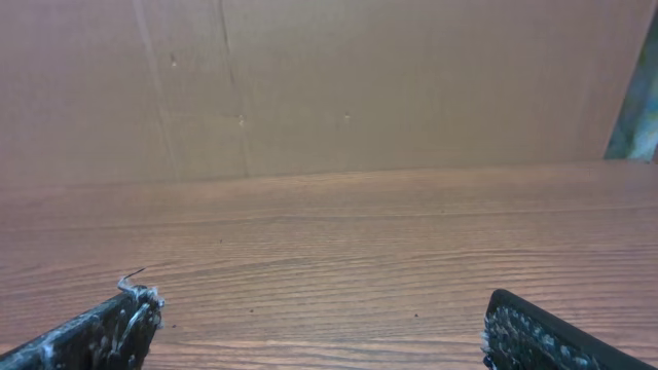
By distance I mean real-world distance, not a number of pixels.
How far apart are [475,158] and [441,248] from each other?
0.912ft

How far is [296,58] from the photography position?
55.3cm

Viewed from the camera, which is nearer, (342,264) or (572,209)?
(342,264)

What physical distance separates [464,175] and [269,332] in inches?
16.91

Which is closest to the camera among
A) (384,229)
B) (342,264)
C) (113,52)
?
(342,264)

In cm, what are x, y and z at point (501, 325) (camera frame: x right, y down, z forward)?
(4.7, 3.8, 8.9)

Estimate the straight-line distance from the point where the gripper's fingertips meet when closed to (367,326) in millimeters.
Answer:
241

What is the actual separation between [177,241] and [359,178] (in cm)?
31.4

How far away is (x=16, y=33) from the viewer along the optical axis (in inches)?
21.87

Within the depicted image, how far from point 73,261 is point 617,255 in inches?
26.21

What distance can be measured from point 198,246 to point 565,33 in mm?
636

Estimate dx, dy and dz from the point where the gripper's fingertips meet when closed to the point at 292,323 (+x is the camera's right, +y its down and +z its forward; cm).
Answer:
(-3.2, 10.0, 22.5)

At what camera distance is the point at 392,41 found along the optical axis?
53.5 centimetres

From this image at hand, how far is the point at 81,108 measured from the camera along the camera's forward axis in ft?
1.988

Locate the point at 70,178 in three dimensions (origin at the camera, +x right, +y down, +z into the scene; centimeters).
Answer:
(-51.7, -1.1, 66.8)

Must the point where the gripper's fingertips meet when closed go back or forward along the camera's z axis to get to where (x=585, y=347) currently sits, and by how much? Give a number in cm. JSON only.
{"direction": "back", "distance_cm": 3.2}

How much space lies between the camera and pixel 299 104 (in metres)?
0.586

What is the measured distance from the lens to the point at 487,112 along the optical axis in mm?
577

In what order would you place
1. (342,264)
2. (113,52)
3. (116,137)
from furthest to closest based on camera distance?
1. (116,137)
2. (113,52)
3. (342,264)

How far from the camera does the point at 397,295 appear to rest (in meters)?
0.343

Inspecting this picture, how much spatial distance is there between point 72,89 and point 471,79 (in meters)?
0.698

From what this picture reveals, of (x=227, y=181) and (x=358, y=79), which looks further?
(x=227, y=181)

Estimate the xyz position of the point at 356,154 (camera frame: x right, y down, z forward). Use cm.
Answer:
(5.5, -5.4, 62.0)

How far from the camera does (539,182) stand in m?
0.536

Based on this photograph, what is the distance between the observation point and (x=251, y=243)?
44.7cm

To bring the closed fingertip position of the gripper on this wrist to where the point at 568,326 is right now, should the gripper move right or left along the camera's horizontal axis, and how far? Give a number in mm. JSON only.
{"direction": "right", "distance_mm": 52}

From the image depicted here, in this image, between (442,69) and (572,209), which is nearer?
(572,209)
